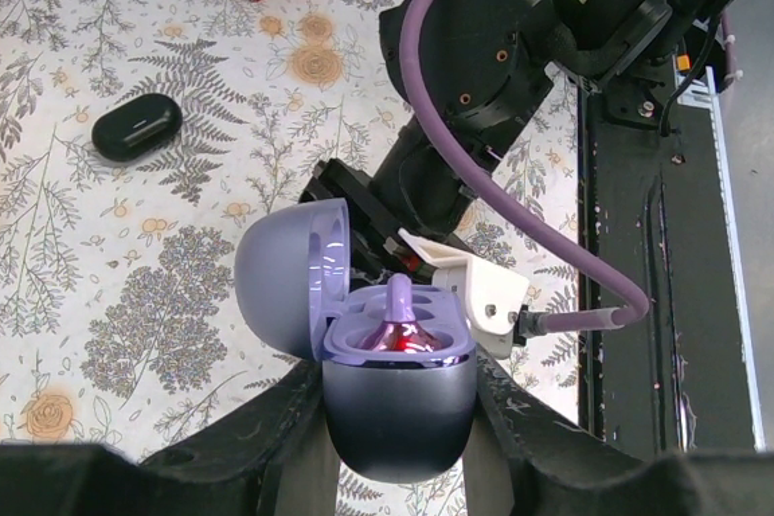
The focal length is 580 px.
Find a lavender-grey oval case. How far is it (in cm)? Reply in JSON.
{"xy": [294, 250], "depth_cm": 9.6}
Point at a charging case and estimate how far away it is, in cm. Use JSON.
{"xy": [397, 394], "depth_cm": 9.2}
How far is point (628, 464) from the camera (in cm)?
7.4
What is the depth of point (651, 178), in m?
0.50
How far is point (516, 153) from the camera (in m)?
0.49
